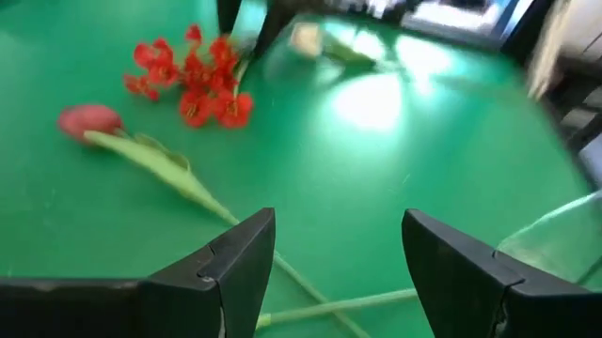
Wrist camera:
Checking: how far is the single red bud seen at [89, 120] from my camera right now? Somewhere near 9 in.
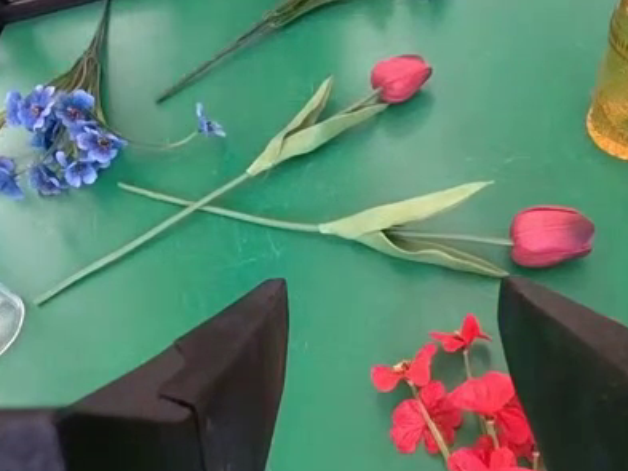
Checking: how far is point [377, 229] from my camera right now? Somewhere near 12 in.
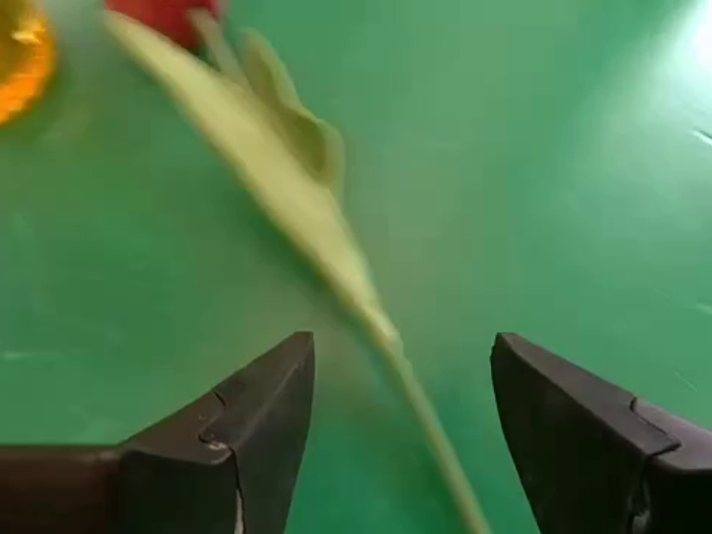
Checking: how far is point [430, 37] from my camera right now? Somewhere near 7 in.
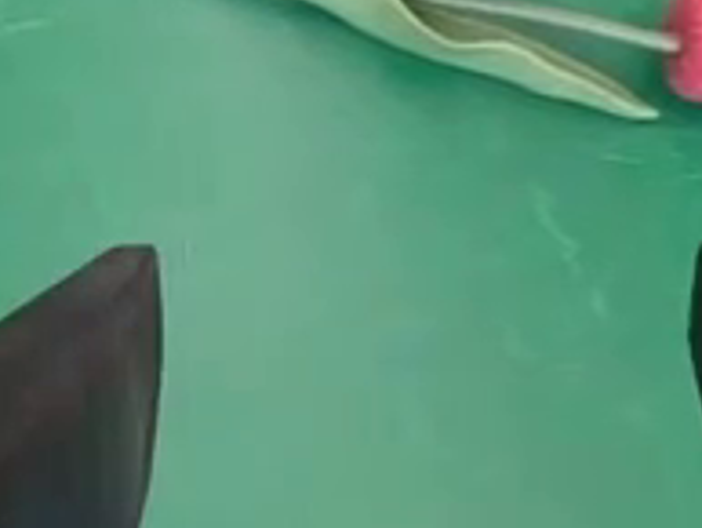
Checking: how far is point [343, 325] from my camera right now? Somewhere near 11 in.
